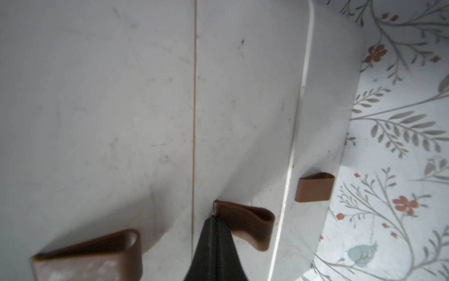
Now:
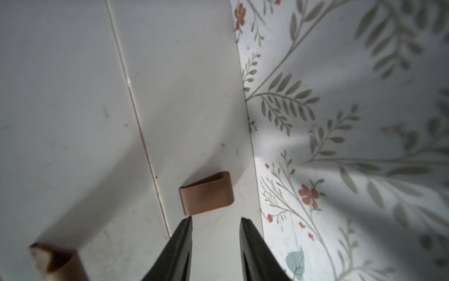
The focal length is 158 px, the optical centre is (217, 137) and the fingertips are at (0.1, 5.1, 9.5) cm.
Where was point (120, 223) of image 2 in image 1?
[261, 197]
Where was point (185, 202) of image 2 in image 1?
[299, 191]
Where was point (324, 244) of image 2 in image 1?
[409, 241]
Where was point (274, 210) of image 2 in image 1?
[350, 211]
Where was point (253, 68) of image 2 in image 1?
[374, 98]
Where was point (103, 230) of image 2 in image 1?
[250, 200]
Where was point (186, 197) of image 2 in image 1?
[301, 187]
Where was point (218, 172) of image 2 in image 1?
[320, 172]
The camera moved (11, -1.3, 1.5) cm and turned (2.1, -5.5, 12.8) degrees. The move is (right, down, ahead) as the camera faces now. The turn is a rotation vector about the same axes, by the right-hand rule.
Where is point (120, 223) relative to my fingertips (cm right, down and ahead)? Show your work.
Same point in image 1: (261, 197)
Lens distortion: small
Corrected for the turn = (261, 197) rotated by (-2.1, 5.5, -12.8) degrees = (292, 192)
Shift in x = 292 - 120 = 172 px
Pixels from centre = 292 - 217 = 75 px
Depth = (focal length × move right - pixels from centre × move ahead) / shift = (158 × 11 - 75 × 1.5) / 172 = (1738 - 112.5) / 172 = 1625.5 / 172 = 9.5 cm
Right of the camera ≈ -5.8 cm
Down from the camera ≈ 4.8 cm
Offset = (right, down, depth) - fingertips = (-5.8, 4.8, 9.5) - (0.1, 5.1, 9.5) = (-5.9, -0.3, 0.0) cm
Is that point where the fingertips would close? no
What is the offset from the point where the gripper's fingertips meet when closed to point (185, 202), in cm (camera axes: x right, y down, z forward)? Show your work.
Same point in image 1: (299, 191)
Lens distortion: small
Corrected for the turn = (299, 191) rotated by (-2.1, 5.5, -12.8) degrees = (332, 178)
Shift in x = 332 - 185 = 147 px
Pixels from centre = 332 - 217 = 115 px
Depth = (focal length × move right - pixels from centre × move ahead) / shift = (158 × 11 - 115 × 1.5) / 147 = (1738 - 172.5) / 147 = 1565.5 / 147 = 10.6 cm
Right of the camera ≈ -2.2 cm
Down from the camera ≈ 4.1 cm
Offset = (right, down, depth) - fingertips = (-2.2, 4.1, 10.6) - (0.1, 5.1, 9.5) = (-2.3, -1.0, 1.1) cm
Is that point where the fingertips would close? maybe
